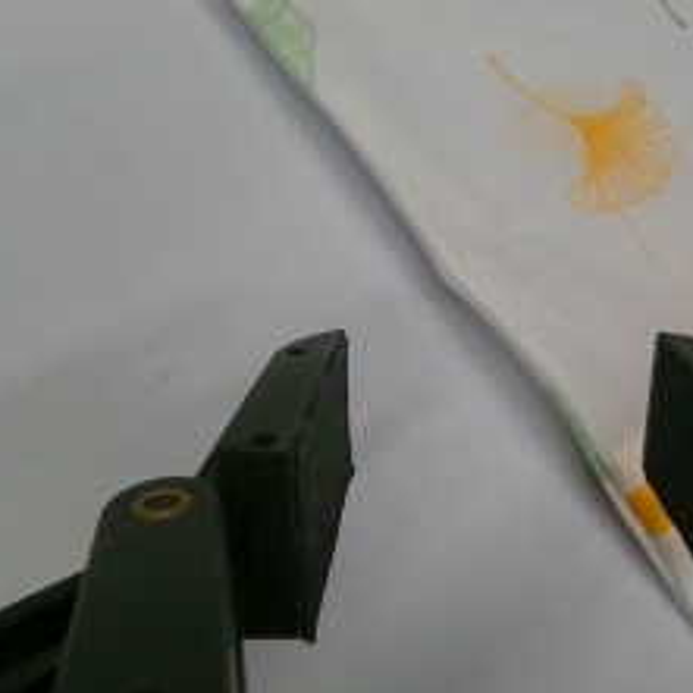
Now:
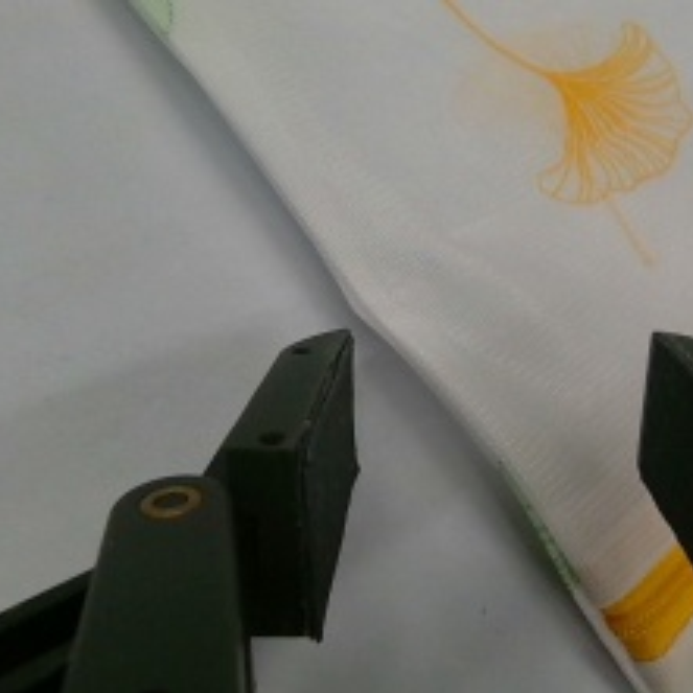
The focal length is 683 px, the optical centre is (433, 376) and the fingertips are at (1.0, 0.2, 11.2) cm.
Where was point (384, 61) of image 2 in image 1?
[453, 105]
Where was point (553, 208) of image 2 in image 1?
[580, 214]
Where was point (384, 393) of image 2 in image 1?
[461, 343]
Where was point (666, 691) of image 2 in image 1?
[677, 560]
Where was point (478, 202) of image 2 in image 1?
[525, 208]
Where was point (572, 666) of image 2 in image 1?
[605, 566]
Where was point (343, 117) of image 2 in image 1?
[427, 144]
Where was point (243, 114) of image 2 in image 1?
[357, 140]
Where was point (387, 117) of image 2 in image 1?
[457, 145]
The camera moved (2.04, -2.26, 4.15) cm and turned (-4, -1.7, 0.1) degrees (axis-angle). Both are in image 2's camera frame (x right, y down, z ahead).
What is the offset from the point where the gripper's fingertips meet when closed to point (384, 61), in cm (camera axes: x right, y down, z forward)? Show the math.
Match in image 1: (453, 105)
Lens distortion: small
With the camera's turn undone = (453, 105) rotated by (4, 1.7, -0.1) degrees = (474, 48)
Shift in x = 474 − 384 = 90 px
Pixels from centre = 474 − 433 = 41 px
Depth = (focal length × move right − pixels from centre × move ahead) ÷ shift = (683 × 2.04 − 41 × 4.15) ÷ 90 = (1393.32 − 170.15) ÷ 90 = 1223.17 ÷ 90 = 13.6 cm
Right of the camera = (x − centre x) × depth ÷ focal length = (384 − 433) × 13.6 ÷ 683 = -1.0 cm
Down from the camera = (y − centre y) × depth ÷ focal length = (61 − 376) × 13.6 ÷ 683 = -6.3 cm
From the fingertips = (right, down, depth) − fingertips = (-1.0, -6.3, 13.6) − (1.0, 0.2, 11.2) = (-2.0, -6.5, 2.4) cm
Would closing now pinch that exact spot? no
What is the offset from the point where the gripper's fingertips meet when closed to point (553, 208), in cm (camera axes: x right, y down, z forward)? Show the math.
Match in image 1: (580, 214)
Lens distortion: small
With the camera's turn undone = (580, 214) rotated by (4, 1.7, -0.1) degrees = (604, 161)
Shift in x = 604 − 553 = 51 px
Pixels from centre = 604 − 433 = 171 px
Depth = (focal length × move right − pixels from centre × move ahead) ÷ shift = (683 × 2.04 − 171 × 4.15) ÷ 51 = (1393.32 − 709.65) ÷ 51 = 683.67 ÷ 51 = 13.4 cm
Right of the camera = (x − centre x) × depth ÷ focal length = (553 − 433) × 13.4 ÷ 683 = 2.4 cm
Down from the camera = (y − centre y) × depth ÷ focal length = (208 − 376) × 13.4 ÷ 683 = -3.3 cm
From the fingertips = (right, down, depth) − fingertips = (2.4, -3.3, 13.4) − (1.0, 0.2, 11.2) = (1.4, -3.5, 2.2) cm
Would closing now pinch that exact spot? no
